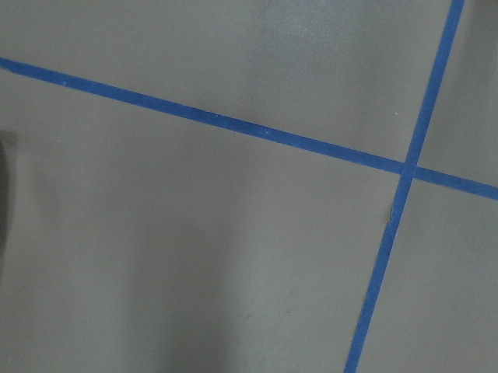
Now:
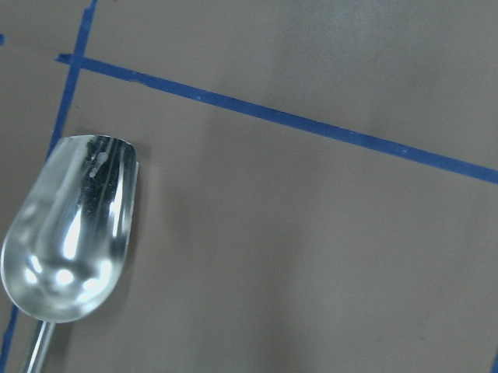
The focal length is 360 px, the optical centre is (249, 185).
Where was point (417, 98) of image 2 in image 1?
[276, 81]
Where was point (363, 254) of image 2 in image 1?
[233, 234]
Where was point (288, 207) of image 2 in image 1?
[159, 190]
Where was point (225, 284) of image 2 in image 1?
[100, 271]
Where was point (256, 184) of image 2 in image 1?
[126, 169]
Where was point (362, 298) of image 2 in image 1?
[233, 276]
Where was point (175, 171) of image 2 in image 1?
[43, 158]
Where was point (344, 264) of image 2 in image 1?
[215, 244]
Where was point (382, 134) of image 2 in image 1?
[245, 117]
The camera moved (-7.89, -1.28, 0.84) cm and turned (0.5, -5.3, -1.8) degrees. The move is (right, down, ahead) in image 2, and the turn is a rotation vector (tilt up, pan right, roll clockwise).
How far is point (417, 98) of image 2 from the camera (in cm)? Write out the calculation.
In image 1: (276, 81)
Lens distortion: small
With the camera's turn undone = (276, 81) rotated by (-0.5, 5.3, 1.8) degrees = (313, 85)
Shift in x = 313 − 417 = -104 px
Pixels from centre = 313 − 249 = 64 px
Depth = (focal length × move right − pixels from centre × move ahead) ÷ shift = (360 × (-7.89) − 64 × 0.84) ÷ (-104) = (-2840.4 − 53.76) ÷ (-104) = -2894.16 ÷ (-104) = 27.8 cm
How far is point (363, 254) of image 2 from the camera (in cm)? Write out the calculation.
In image 1: (233, 234)
Lens distortion: small
With the camera's turn undone = (233, 234) rotated by (-0.5, 5.3, 1.8) degrees = (265, 237)
Shift in x = 265 − 363 = -98 px
Pixels from centre = 265 − 249 = 16 px
Depth = (focal length × move right − pixels from centre × move ahead) ÷ shift = (360 × (-7.89) − 16 × 0.84) ÷ (-98) = (-2840.4 − 13.44) ÷ (-98) = -2853.84 ÷ (-98) = 29.1 cm
